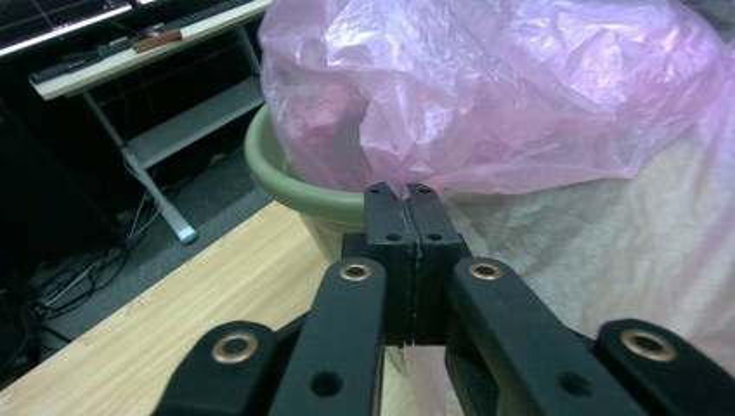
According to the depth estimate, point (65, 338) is 1.3 meters from the camera.
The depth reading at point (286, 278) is 0.4 meters.
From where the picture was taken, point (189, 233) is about 1.6 meters away.
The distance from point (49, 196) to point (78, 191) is 0.1 meters.
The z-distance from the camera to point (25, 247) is 1.5 meters.
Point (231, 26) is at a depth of 1.4 meters.
